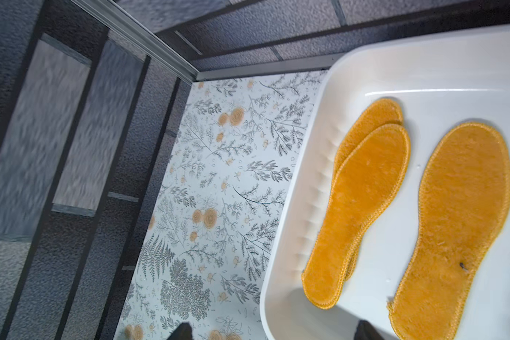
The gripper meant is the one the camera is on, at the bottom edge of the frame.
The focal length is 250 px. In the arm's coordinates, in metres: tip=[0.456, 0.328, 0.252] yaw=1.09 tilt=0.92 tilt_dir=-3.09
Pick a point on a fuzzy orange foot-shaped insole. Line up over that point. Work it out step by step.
Fuzzy orange foot-shaped insole: at (466, 180)
Where the gripper would land: (387, 295)
Offset right in the image ≈ 0.093 m
Offset up in the image ≈ 0.112 m
Image right, in the arm's axes = (cos(yaw), sin(yaw)) = (cos(1.09), sin(1.09)) = (0.462, 0.887)
Image up, in the arm's axes = (-sin(yaw), cos(yaw)) = (-0.887, 0.462)
Move = offset right × image right + offset up × image up = 0.093 × (0.462, 0.887) + 0.112 × (-0.887, 0.462) = (-0.056, 0.134) m
Target = tip + move = (0.456, 0.328) + (-0.056, 0.134) = (0.400, 0.462) m
Distance to move = √((-0.056)² + 0.134²) = 0.145 m
Lined up to begin with (within 0.02 m)? 0.145 ≥ 0.02, so no
